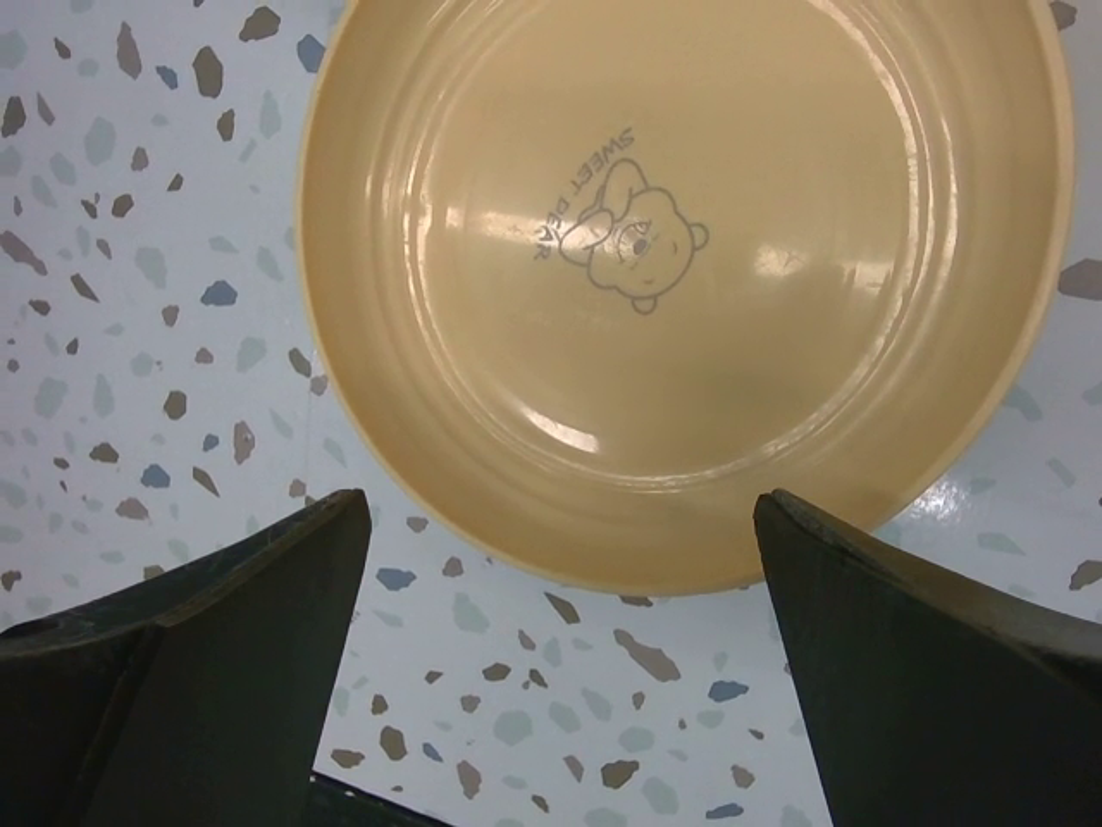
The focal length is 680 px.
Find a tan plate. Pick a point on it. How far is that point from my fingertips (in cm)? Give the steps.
Where the fingertips would meet: at (558, 505), depth: about 14.9 cm
Tan plate: at (651, 262), depth: about 19.4 cm
Forward = object depth - fingertip depth = 19.4 - 14.9 = 4.5 cm
Right of the fingertips: about 2.6 cm
Down from the fingertips: about -6.4 cm
Distance = sqrt(forward^2 + right^2 + down^2) = sqrt(4.5^2 + 2.6^2 + (-6.4)^2) = 8.2 cm
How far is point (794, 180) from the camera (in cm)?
17.8
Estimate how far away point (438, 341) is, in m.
0.218
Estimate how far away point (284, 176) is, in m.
0.271
